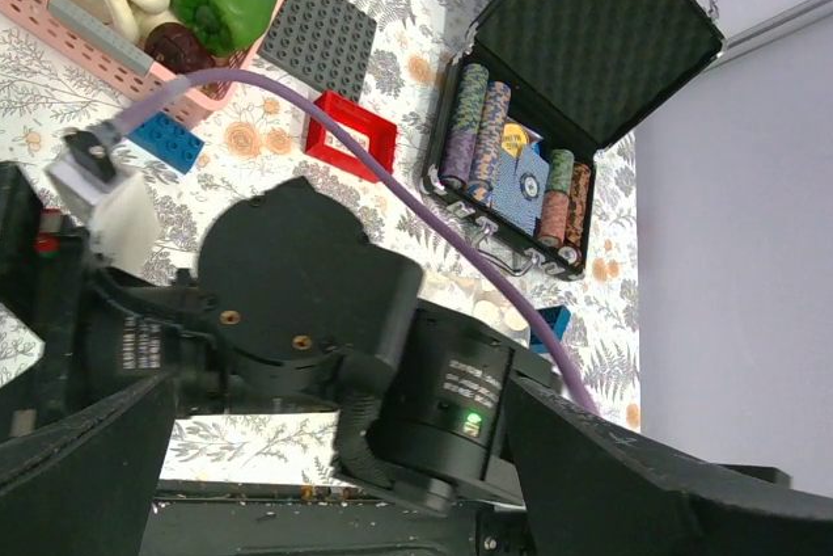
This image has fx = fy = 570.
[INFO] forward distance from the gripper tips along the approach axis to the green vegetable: 0.402 m.
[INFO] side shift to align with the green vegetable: 0.099 m left.
